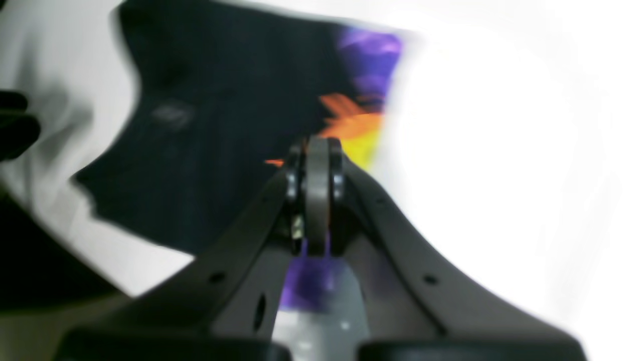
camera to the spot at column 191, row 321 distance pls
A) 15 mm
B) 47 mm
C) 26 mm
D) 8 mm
B)
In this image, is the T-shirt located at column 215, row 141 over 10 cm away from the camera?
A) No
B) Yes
B)
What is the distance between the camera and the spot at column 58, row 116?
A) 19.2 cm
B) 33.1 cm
B)
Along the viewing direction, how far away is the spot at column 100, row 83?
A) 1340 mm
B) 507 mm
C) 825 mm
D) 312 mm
D)
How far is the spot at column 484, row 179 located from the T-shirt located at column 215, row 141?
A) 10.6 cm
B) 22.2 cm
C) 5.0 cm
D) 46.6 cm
B)
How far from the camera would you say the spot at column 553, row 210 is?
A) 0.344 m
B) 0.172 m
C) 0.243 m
B)
